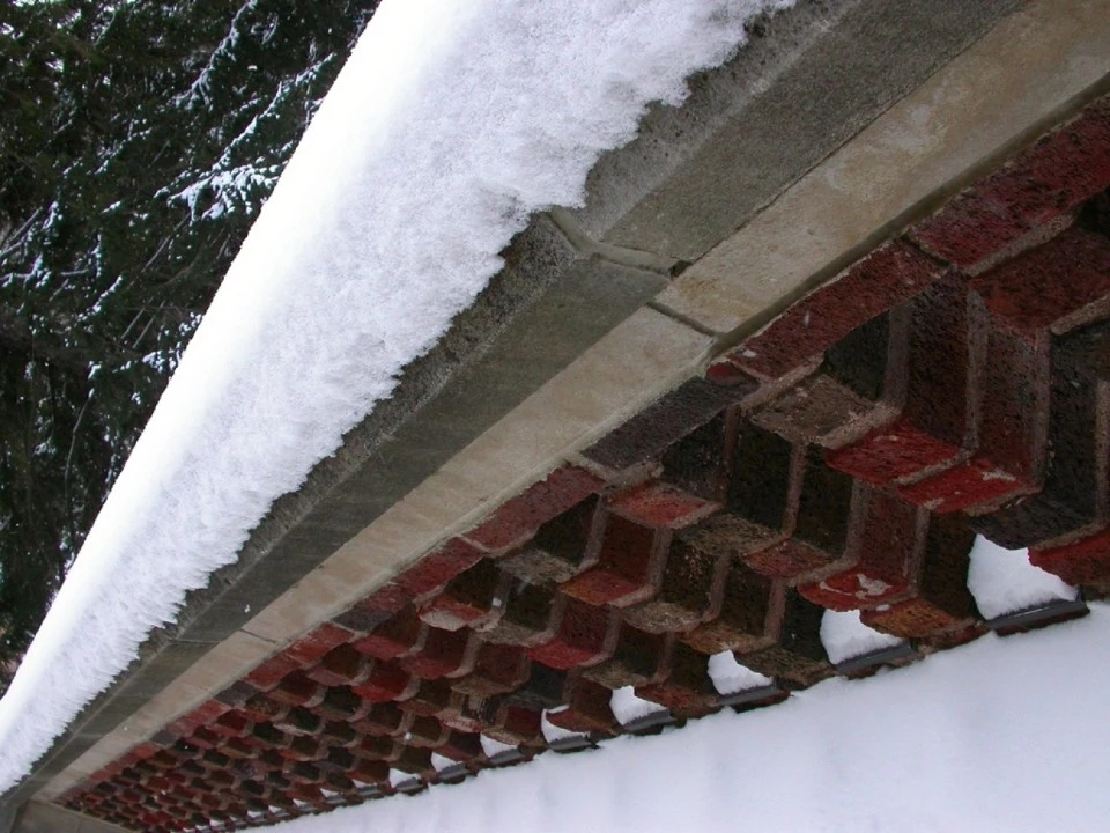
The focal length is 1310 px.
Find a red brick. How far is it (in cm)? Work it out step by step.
Location: (836, 310)
Opposite edges: (739, 366), (926, 257)
Size in pixels = √((926 - 739)² + (366 - 257)²) = 216 px
Actual size ≈ 16.0 cm
Distance = focal length · actual size / size in pixels = 1310 · 16.0 / 216 = 97.0 cm
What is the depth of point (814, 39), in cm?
76.6
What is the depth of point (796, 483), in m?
1.211
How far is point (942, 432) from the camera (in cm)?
105.4
